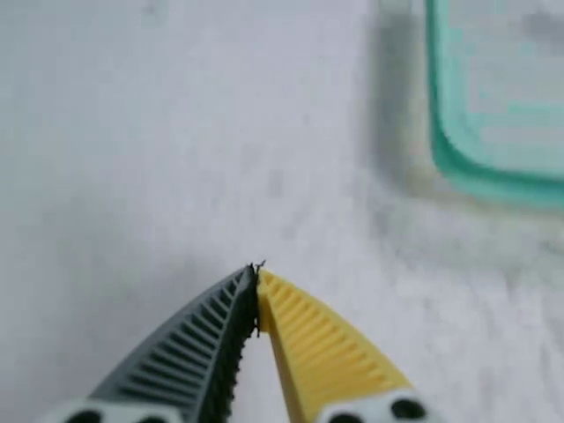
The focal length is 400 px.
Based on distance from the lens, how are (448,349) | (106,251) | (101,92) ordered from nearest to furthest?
(448,349)
(106,251)
(101,92)

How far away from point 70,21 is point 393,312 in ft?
0.963

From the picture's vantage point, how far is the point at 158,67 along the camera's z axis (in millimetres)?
262

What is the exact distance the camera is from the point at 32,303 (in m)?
0.216

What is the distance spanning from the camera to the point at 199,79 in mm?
254

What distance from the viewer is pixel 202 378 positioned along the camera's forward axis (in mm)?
86

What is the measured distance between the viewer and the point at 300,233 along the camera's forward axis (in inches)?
8.29

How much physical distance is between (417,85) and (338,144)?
5.8 cm

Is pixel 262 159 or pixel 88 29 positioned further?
pixel 88 29

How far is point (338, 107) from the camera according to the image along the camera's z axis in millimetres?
234

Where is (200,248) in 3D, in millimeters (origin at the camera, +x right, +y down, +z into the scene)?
(-45, 19, 215)

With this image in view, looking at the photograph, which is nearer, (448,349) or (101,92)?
(448,349)

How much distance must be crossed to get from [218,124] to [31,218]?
12.4cm

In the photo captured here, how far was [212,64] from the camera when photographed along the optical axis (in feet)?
0.843

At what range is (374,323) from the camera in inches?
7.43

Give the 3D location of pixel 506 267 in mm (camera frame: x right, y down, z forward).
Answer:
(106, 26, 189)

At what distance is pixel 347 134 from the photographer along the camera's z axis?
227mm

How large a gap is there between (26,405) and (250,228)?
0.465 feet

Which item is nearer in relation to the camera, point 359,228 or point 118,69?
point 359,228

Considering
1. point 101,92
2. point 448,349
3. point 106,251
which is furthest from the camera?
point 101,92

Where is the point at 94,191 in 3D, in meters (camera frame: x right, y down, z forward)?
(-0.112, -0.012, 0.236)

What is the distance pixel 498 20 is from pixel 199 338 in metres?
0.250

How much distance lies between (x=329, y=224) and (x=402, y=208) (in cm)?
3.9
